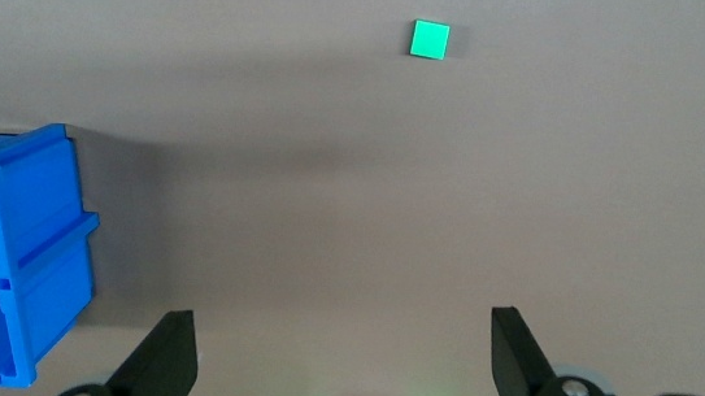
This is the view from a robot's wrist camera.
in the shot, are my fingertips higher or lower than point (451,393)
Higher

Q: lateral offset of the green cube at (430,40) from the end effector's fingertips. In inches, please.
2.7 in to the right

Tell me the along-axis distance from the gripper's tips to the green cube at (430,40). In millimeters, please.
Approximately 375 mm

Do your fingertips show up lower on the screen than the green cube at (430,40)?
Yes

